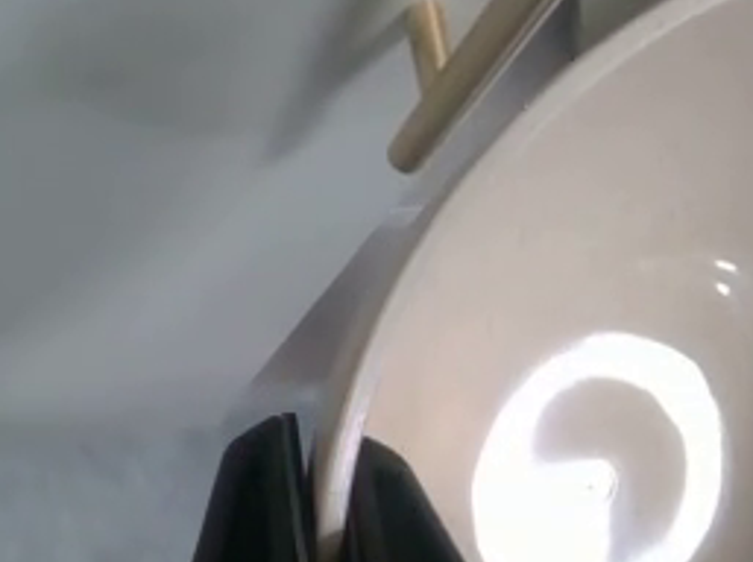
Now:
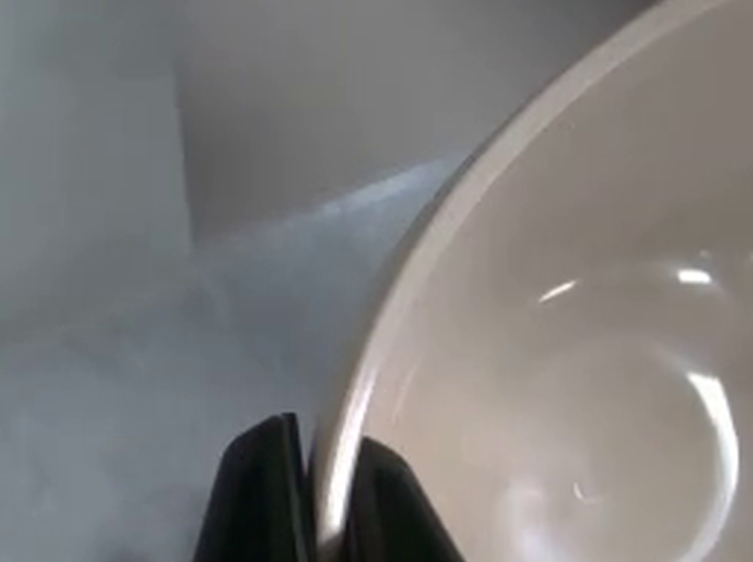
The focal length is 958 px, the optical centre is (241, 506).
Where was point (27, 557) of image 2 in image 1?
out of view
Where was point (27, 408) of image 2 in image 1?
[31, 488]
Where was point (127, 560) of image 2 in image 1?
out of view
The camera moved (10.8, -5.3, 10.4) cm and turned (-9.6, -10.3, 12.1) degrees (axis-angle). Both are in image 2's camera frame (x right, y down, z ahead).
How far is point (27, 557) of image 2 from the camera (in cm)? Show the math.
Match in image 1: out of view, so can't triangulate
Depth ≈ 68.2 cm
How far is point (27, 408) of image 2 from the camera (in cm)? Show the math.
Match in image 1: (31, 488)
Lens distortion: small
Without the rotation = (31, 488) rotated by (9.6, 10.3, -12.1) degrees = (188, 355)
Disparity in x = 188 − 27 = 161 px
Pixels from centre = 188 − 241 = -53 px
Depth = (focal length × move right − pixels from centre × move ahead) ÷ disparity = (958 × 10.8 − (-53) × 10.4) ÷ 161 = (10346.4 − (-551.2)) ÷ 161 = 10897.6 ÷ 161 = 67.7 cm
